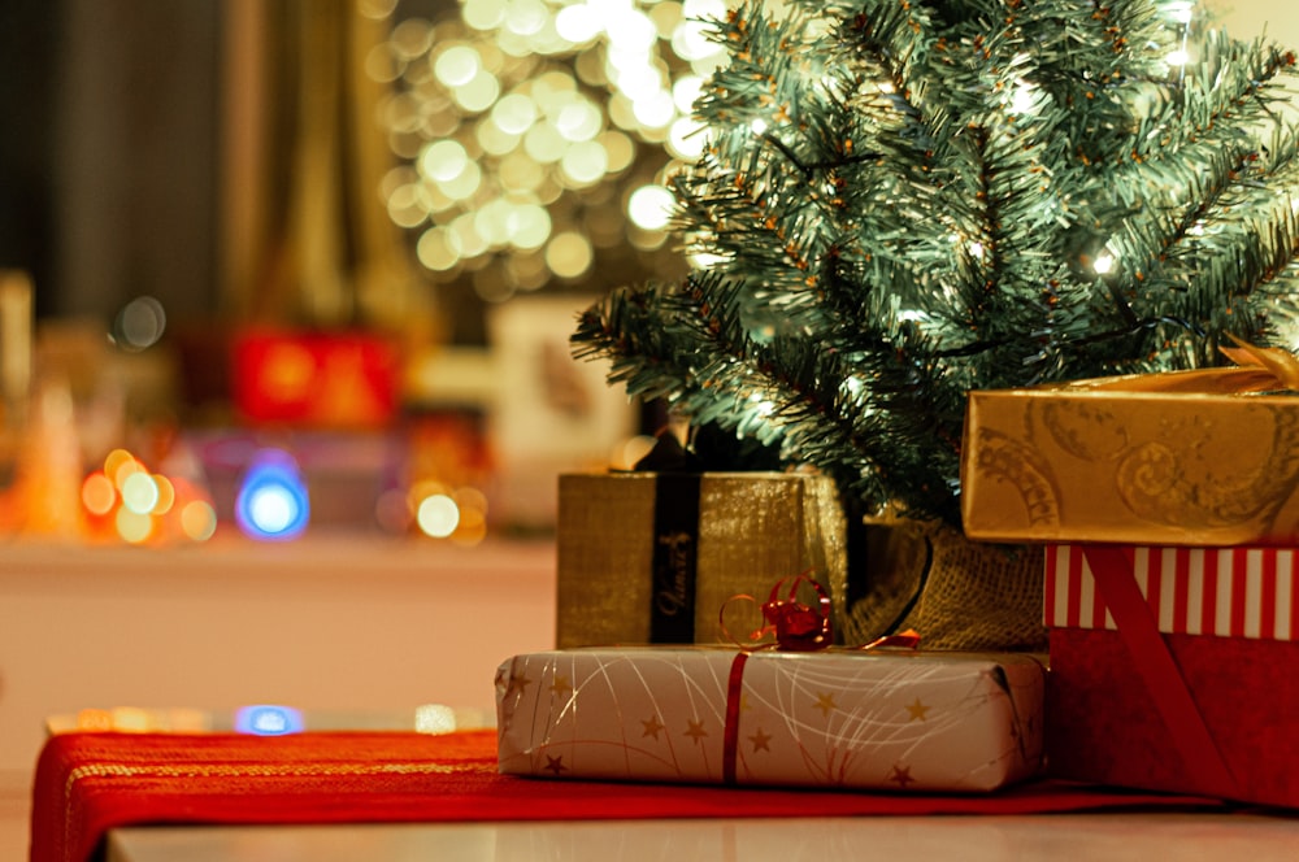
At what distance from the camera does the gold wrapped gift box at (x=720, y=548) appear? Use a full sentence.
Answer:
The estimated depth of the gold wrapped gift box at (x=720, y=548) from the camera is 4 feet.
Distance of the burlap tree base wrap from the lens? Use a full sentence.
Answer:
From the viewpoint of this photo, the burlap tree base wrap is 4 feet away.
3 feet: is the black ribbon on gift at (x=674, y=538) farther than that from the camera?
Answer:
Yep
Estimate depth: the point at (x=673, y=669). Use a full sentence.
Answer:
Seen from the camera, the point at (x=673, y=669) lies at a depth of 4 feet.
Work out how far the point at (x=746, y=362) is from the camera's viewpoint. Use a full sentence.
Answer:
The point at (x=746, y=362) lies at roughly 4 feet from the camera.
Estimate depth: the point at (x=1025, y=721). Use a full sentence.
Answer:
The point at (x=1025, y=721) has a depth from the camera of 4 feet.
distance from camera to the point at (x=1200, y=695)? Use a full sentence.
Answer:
The camera is separated from the point at (x=1200, y=695) by 4 feet.
